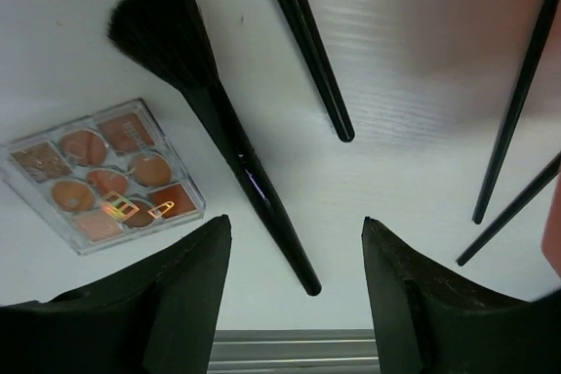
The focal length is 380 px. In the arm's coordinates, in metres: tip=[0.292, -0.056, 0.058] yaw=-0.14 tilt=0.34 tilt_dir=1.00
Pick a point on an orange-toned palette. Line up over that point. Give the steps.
Orange-toned palette: pixel (100, 176)
Spot straight below the gripper: (283, 156)
Error right in the image ≈ -0.088 m
Error up in the image ≈ 0.001 m
Image right, in the arm's axes = (cos(yaw), sin(yaw)) = (cos(-0.14), sin(-0.14)) = (0.990, -0.140)
Image up, in the arm's axes = (-sin(yaw), cos(yaw)) = (0.140, 0.990)
Move = error right · image right + error up · image up = -0.088 · (0.990, -0.140) + 0.001 · (0.140, 0.990) = (-0.087, 0.013) m
Goal = tip + move = (0.292, -0.056) + (-0.087, 0.013) = (0.205, -0.043) m
Distance to move = √((-0.087)² + 0.013²) = 0.088 m
Lined up before moving (within 0.02 m)? 0.088 ≥ 0.02, so no
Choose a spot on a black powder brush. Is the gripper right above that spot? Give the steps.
Black powder brush: pixel (217, 117)
Spot straight below the gripper: (283, 156)
Error right in the image ≈ -0.029 m
Error up in the image ≈ 0.026 m
Image right, in the arm's axes = (cos(yaw), sin(yaw)) = (cos(-0.14), sin(-0.14)) = (0.990, -0.140)
Image up, in the arm's axes = (-sin(yaw), cos(yaw)) = (0.140, 0.990)
Move = error right · image right + error up · image up = -0.029 · (0.990, -0.140) + 0.026 · (0.140, 0.990) = (-0.025, 0.030) m
Goal = tip + move = (0.292, -0.056) + (-0.025, 0.030) = (0.267, -0.026) m
Distance to move = √((-0.025)² + 0.030²) = 0.039 m
Lined up (within 0.02 m)? 0.039 ≥ 0.02, so no
